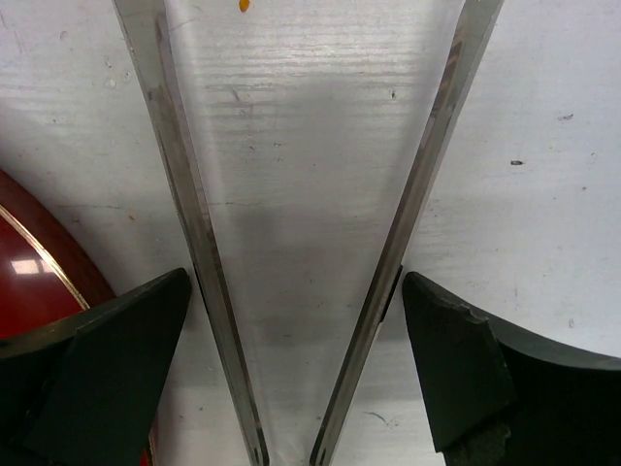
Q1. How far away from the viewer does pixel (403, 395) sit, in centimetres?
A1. 16.9 cm.

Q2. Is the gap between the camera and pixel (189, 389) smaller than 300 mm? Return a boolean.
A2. True

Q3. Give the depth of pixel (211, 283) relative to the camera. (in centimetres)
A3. 15.2 cm.

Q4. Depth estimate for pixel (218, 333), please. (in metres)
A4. 0.159 m.

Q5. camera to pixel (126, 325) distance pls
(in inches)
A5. 3.9 in.

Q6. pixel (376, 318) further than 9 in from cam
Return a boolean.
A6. False

